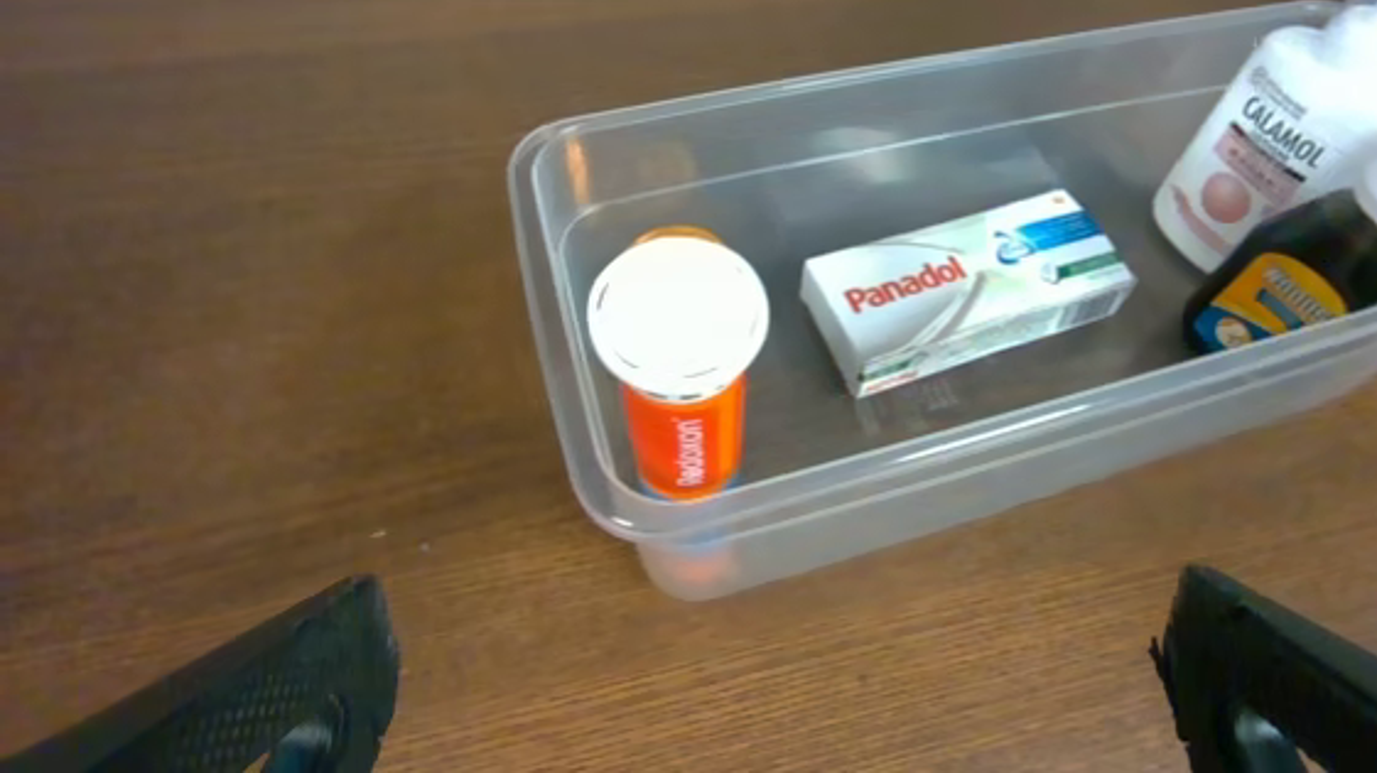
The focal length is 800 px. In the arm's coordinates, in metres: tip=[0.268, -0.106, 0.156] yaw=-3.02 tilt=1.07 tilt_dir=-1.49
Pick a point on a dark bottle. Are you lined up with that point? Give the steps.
Dark bottle: at (1321, 261)
Where the gripper would land if lowered vertically: below the image
Error right in the image ≈ 0.186 m
Error up in the image ≈ 0.145 m
Image right, in the arm's axes = (cos(yaw), sin(yaw)) = (cos(-3.02), sin(-3.02)) = (-0.993, -0.121)
Image up, in the arm's axes = (-sin(yaw), cos(yaw)) = (0.121, -0.993)
Move = error right × image right + error up × image up = 0.186 × (-0.993, -0.121) + 0.145 × (0.121, -0.993) = (-0.167, -0.166) m
Goal = tip + move = (0.268, -0.106) + (-0.167, -0.166) = (0.101, -0.272) m
Length of the move = √((-0.167)² + (-0.166)²) = 0.235 m
Lined up (within 0.02 m)? 0.235 ≥ 0.02, so no
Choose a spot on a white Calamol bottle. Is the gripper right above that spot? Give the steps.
White Calamol bottle: at (1316, 106)
Where the gripper would land if lowered vertically: below the image
Error right in the image ≈ 0.195 m
Error up in the image ≈ 0.200 m
Image right, in the arm's axes = (cos(yaw), sin(yaw)) = (cos(-3.02), sin(-3.02)) = (-0.993, -0.121)
Image up, in the arm's axes = (-sin(yaw), cos(yaw)) = (0.121, -0.993)
Move = error right × image right + error up × image up = 0.195 × (-0.993, -0.121) + 0.200 × (0.121, -0.993) = (-0.169, -0.222) m
Goal = tip + move = (0.268, -0.106) + (-0.169, -0.222) = (0.099, -0.328) m
Length of the move = √((-0.169)² + (-0.222)²) = 0.279 m
Lined up (within 0.02 m)? 0.279 ≥ 0.02, so no
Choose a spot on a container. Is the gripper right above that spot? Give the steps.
Container: at (816, 163)
Where the gripper would land if lowered vertically: below the image
Error right in the image ≈ 0.017 m
Error up in the image ≈ 0.182 m
Image right, in the arm's axes = (cos(yaw), sin(yaw)) = (cos(-3.02), sin(-3.02)) = (-0.993, -0.121)
Image up, in the arm's axes = (-sin(yaw), cos(yaw)) = (0.121, -0.993)
Move = error right × image right + error up × image up = 0.017 × (-0.993, -0.121) + 0.182 × (0.121, -0.993) = (0.005, -0.183) m
Goal = tip + move = (0.268, -0.106) + (0.005, -0.183) = (0.273, -0.289) m
Length of the move = √(0.005² + (-0.183)²) = 0.183 m
Lined up (within 0.02 m)? 0.183 ≥ 0.02, so no
